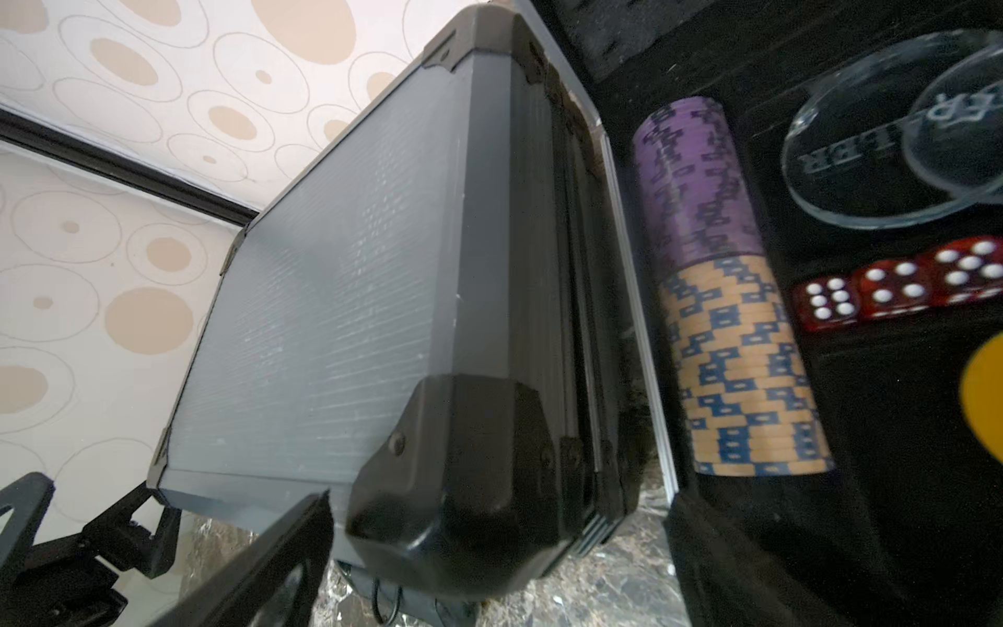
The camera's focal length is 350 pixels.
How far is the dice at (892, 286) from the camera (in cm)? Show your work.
Physical size: about 1.7 cm
Edges: (888, 259), (897, 315)
Size in pixels = sqrt((897 - 888)^2 + (315 - 259)^2) = 57 px
Distance from the camera = focal length * physical size / size in pixels = 350 * 1.7 / 57 = 10.4 cm
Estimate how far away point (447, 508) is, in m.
0.081
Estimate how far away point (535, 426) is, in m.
0.092
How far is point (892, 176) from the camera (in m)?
0.125
